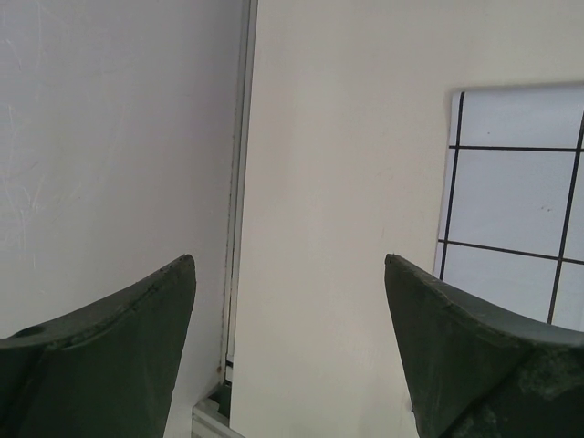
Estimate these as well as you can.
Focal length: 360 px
With pixel (11, 188) set to zero depth, pixel (78, 239) sits at 52 millimeters.
The distance between the lens and pixel (391, 294) is 138 millimeters.
Pixel (271, 208) is at a depth of 419 millimeters.
Weighing pixel (101, 60) against pixel (426, 404) for camera distance, the nearer is pixel (426, 404).
Pixel (78, 239) and pixel (363, 187) sit about 290 millimeters from each other.
The depth of pixel (363, 187) is 355 millimeters.
